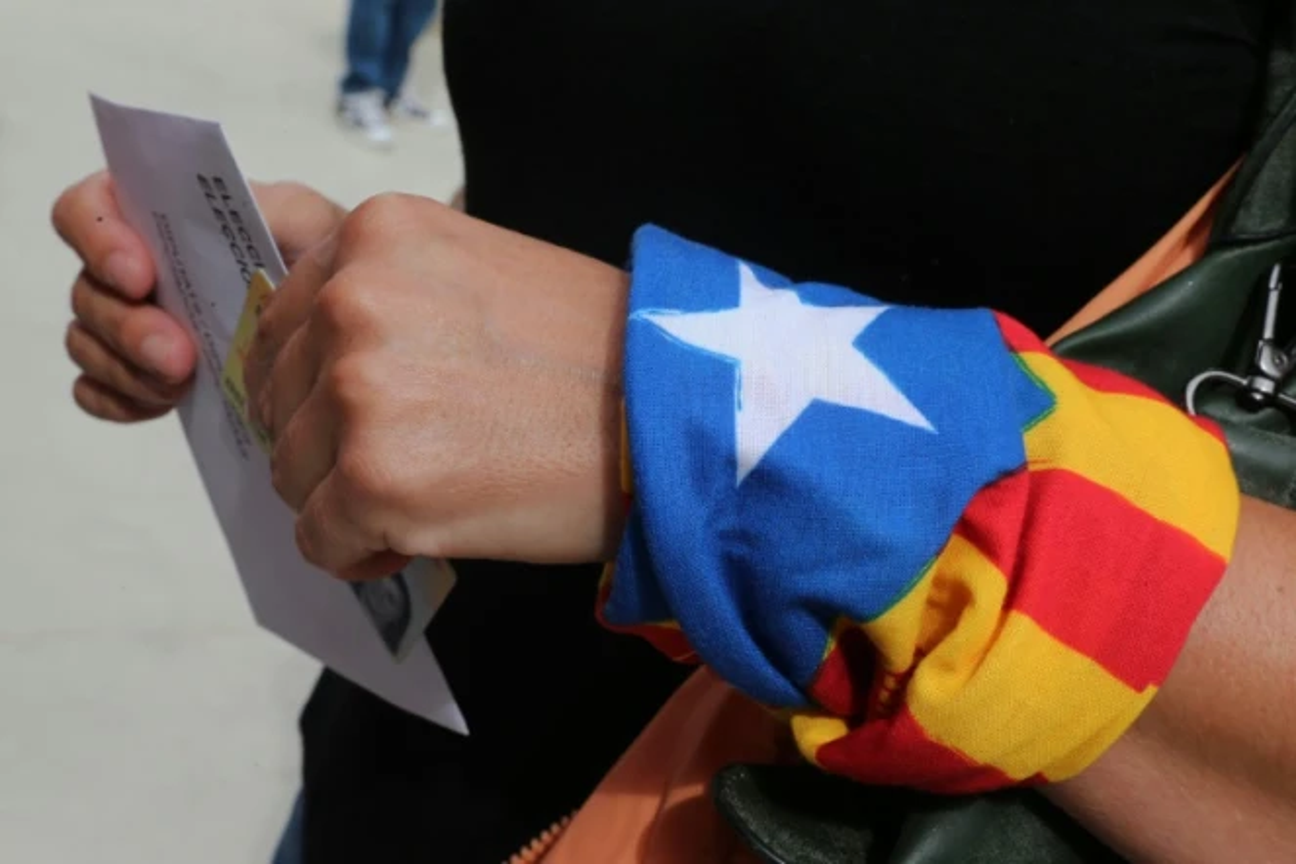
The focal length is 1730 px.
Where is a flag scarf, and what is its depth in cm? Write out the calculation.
Location: (906, 520)
Opposite edges: (630, 391), (1175, 649)
Size in the image = √((1175 − 630)² + (649 − 391)²) = 603 px
Real size ≈ 14.0 cm
Depth = focal length × real size / size in the image = 1730 × 14.0 / 603 = 40.2 cm
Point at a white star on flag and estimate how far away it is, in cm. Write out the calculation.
Location: (788, 362)
Opposite edges: (636, 315), (933, 429)
Size in the image = √((933 − 636)² + (429 − 315)²) = 318 px
Real size ≈ 7.6 cm
Depth = focal length × real size / size in the image = 1730 × 7.6 / 318 = 41.3 cm
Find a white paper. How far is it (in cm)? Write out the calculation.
Location: (233, 468)
Opposite edges: (133, 110), (403, 708)
Size in the image = √((403 − 133)² + (708 − 110)²) = 656 px
Real size ≈ 21.4 cm
Depth = focal length × real size / size in the image = 1730 × 21.4 / 656 = 56.4 cm
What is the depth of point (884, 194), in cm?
54.0
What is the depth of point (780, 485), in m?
0.397
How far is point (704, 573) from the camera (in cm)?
40.0
